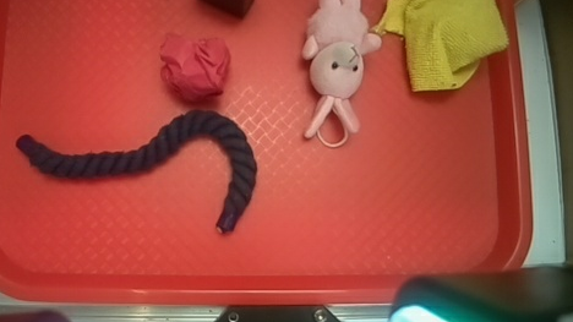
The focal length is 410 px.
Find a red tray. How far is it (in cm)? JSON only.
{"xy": [241, 284], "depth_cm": 27.6}
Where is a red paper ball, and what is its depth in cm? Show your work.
Location: (195, 64)
Endpoints: (161, 66), (228, 73)
Apparent size = √((228 − 161)² + (73 − 66)²) = 67 px
Physical size ≈ 4.4 cm
Distance from the camera = focal length × physical size / apparent size = 410 × 4.4 / 67 = 26.9 cm
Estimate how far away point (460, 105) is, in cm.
29.6
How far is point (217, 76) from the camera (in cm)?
25.0
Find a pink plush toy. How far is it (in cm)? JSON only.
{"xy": [336, 56], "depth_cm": 26.2}
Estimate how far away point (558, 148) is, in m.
0.300
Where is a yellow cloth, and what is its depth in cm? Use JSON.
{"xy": [442, 18], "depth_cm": 27.0}
